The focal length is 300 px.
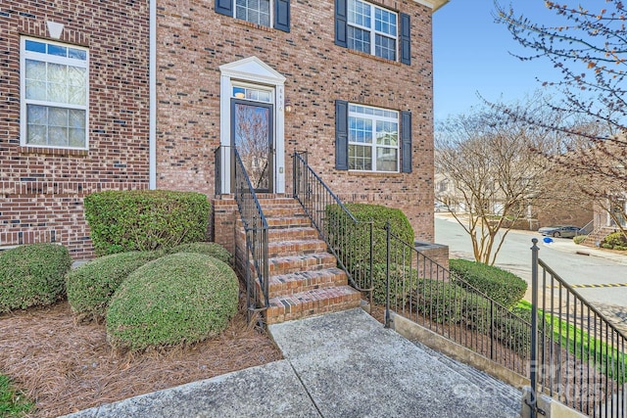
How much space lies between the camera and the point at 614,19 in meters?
2.89

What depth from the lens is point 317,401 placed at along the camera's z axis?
2494 millimetres

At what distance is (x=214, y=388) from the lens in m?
2.62

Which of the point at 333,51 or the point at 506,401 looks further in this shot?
the point at 333,51

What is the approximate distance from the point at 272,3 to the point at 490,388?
26.9 ft

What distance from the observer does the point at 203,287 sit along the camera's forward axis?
325 centimetres

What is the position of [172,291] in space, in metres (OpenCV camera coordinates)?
(-1.43, 0.84, 3.09)

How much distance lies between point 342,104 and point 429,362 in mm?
6390

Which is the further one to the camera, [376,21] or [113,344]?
[376,21]

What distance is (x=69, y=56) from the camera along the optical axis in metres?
5.43

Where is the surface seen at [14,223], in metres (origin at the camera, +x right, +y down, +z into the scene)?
(-4.94, 0.24, 5.01)

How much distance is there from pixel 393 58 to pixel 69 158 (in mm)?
8214

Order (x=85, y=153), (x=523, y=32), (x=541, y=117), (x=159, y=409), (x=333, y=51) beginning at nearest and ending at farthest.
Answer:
1. (x=159, y=409)
2. (x=523, y=32)
3. (x=85, y=153)
4. (x=333, y=51)
5. (x=541, y=117)

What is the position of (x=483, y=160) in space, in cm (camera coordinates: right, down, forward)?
(573, -165, 1025)

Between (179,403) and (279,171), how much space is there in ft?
17.4

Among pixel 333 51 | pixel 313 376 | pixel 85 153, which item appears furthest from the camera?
pixel 333 51

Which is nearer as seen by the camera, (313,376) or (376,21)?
(313,376)

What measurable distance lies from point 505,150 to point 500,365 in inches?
319

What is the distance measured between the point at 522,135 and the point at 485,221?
3.04 metres

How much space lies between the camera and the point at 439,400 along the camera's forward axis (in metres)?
2.55

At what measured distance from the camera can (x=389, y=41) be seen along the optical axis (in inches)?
344

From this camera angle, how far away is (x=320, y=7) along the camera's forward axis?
7.62 meters

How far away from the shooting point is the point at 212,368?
2895 mm
